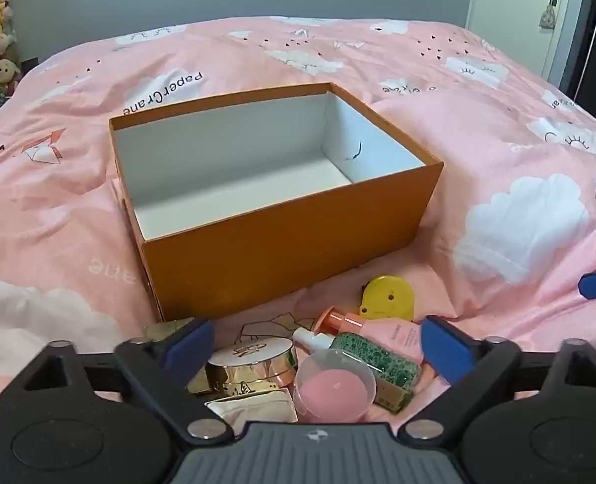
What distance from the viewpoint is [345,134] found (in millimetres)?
482

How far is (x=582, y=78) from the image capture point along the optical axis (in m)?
1.589

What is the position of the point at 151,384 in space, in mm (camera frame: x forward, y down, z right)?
(76, 33, -34)

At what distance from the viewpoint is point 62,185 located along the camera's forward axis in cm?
40.3

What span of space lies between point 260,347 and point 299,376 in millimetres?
49

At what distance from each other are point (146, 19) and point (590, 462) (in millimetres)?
2319

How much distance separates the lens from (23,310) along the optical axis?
0.745 ft

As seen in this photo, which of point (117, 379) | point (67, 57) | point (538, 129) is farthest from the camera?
point (67, 57)

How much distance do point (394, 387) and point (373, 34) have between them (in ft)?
3.926

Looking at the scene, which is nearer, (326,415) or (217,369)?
(326,415)

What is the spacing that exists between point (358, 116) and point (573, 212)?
0.939 feet

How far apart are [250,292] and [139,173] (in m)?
0.220

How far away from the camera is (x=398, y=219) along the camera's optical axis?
1.221ft

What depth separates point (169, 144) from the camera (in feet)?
1.359

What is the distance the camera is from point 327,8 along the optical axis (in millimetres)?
1993

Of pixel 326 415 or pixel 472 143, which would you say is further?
pixel 472 143

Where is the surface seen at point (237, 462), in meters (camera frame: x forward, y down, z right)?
(0.053, 0.037, -0.010)

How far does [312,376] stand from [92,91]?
70.0cm

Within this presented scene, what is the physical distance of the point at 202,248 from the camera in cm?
26.0

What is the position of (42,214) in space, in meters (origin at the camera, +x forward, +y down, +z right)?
(0.341, -0.028, -0.287)

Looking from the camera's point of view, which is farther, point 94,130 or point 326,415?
point 94,130

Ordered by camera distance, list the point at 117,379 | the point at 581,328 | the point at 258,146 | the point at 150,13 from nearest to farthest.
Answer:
1. the point at 117,379
2. the point at 581,328
3. the point at 258,146
4. the point at 150,13

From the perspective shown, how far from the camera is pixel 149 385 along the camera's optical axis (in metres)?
0.075
